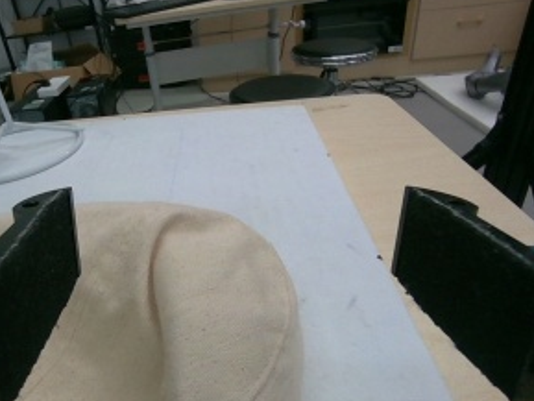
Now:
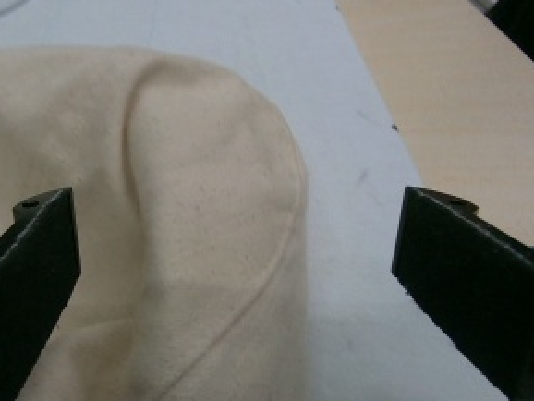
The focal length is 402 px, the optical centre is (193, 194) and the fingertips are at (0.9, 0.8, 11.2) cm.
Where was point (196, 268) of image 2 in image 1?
[202, 377]
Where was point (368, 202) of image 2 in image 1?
[357, 324]
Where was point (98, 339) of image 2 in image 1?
out of view
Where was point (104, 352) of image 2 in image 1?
out of view
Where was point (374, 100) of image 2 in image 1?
[361, 233]
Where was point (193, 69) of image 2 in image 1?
[204, 218]
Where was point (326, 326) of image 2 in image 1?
out of view
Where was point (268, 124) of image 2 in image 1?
[264, 260]
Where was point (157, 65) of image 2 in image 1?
[176, 217]
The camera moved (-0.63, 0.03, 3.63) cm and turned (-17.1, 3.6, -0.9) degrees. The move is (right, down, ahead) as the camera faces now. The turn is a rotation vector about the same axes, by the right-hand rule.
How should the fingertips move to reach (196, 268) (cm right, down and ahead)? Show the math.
In image 1: (202, 377)
Lens distortion: small
With the camera's turn undone = (202, 377) rotated by (17.1, -3.6, 0.9) degrees = (175, 246)
Shift in y = 246 - 268 = -22 px
Pixels from centre = 246 - 194 = 52 px
Depth = (focal length * move down - pixels from centre * move ahead) / shift = (402 * 0.03 - 52 * 3.63) / (-22) = (12.06 - 188.76) / (-22) = -176.7 / (-22) = 8.0 cm
Right of the camera = (x - centre x) * depth / focal length = (196 - 193) * 8.0 / 402 = 0.1 cm
Down from the camera = (y - centre y) * depth / focal length = (268 - 194) * 8.0 / 402 = 1.5 cm
From the fingertips = (right, down, depth) - fingertips = (0.1, 1.5, 8.0) - (0.9, 0.8, 11.2) = (-0.8, 0.7, -3.2) cm
If I closed now, would that point be between the fingertips? maybe
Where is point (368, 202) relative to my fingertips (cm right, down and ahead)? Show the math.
In image 1: (357, 324)
Lens distortion: small
With the camera's turn undone = (357, 324) rotated by (17.1, -3.6, 0.9) degrees = (320, 200)
Shift in x = 320 - 368 = -48 px
Pixels from centre = 320 - 193 = 127 px
Depth = (focal length * move right - pixels from centre * move ahead) / shift = (402 * (-0.63) - 127 * 3.63) / (-48) = (-253.26 - 461.01) / (-48) = -714.27 / (-48) = 14.9 cm
Right of the camera = (x - centre x) * depth / focal length = (368 - 193) * 14.9 / 402 = 6.5 cm
Down from the camera = (y - centre y) * depth / focal length = (202 - 194) * 14.9 / 402 = 0.3 cm
From the fingertips = (right, down, depth) - fingertips = (6.5, 0.3, 14.9) - (0.9, 0.8, 11.2) = (5.6, -0.5, 3.7) cm
If I closed now, would that point be between the fingertips? no
